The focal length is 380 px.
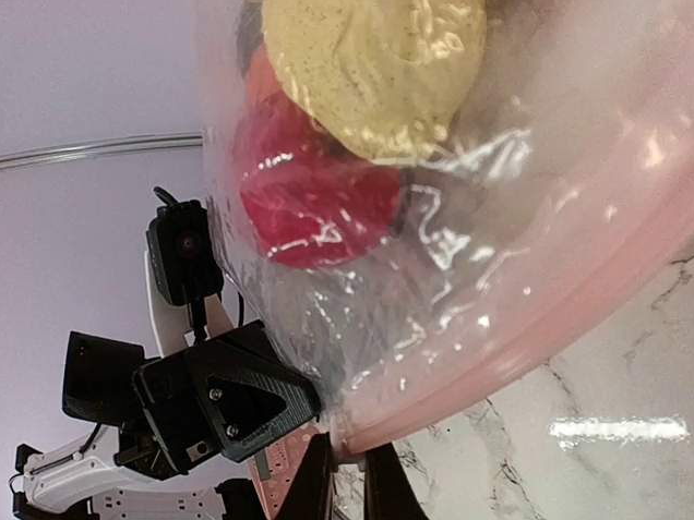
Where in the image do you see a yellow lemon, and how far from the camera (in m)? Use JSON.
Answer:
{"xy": [374, 63], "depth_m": 0.092}

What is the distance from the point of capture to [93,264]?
0.699 metres

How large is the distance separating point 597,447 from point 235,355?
0.156 metres

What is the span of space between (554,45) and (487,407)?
0.475ft

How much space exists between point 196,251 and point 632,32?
0.698ft

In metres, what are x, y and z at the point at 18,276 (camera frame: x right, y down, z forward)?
(-0.742, 0.039, 0.621)

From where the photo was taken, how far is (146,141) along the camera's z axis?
2.622ft

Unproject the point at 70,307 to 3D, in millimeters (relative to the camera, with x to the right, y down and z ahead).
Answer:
(-595, 105, 655)

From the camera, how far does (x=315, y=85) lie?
0.323ft

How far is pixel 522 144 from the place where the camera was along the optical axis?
10.6cm

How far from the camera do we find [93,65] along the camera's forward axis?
523 mm

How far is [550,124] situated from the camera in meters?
0.099

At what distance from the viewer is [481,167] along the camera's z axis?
116 mm

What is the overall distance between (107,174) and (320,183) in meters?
0.880

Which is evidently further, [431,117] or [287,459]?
[287,459]

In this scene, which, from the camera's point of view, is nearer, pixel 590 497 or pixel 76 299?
pixel 590 497

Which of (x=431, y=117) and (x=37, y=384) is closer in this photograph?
(x=431, y=117)

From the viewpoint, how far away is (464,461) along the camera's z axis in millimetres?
167
